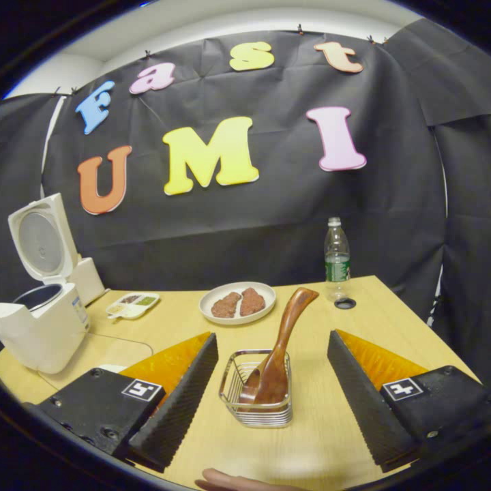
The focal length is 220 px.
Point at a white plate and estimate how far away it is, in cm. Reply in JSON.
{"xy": [237, 287], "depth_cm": 65.1}
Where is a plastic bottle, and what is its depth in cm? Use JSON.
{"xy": [337, 253], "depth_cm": 52.1}
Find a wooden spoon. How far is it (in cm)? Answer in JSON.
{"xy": [264, 389], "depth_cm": 19.8}
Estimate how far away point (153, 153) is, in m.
0.691
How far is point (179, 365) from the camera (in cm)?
9.8
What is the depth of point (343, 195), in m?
0.729
